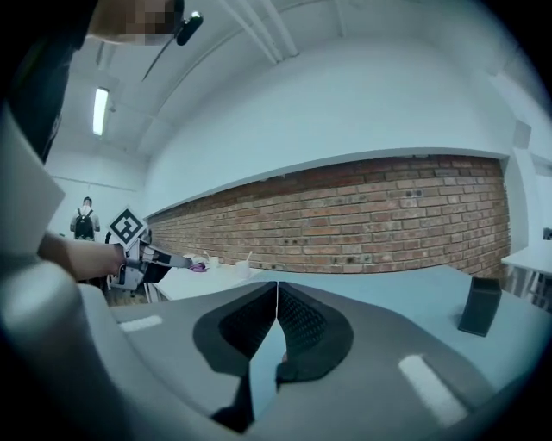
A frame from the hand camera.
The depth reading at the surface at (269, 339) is 26 cm.
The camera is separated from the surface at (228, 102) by 103 cm.
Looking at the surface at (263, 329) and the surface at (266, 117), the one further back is the surface at (266, 117).
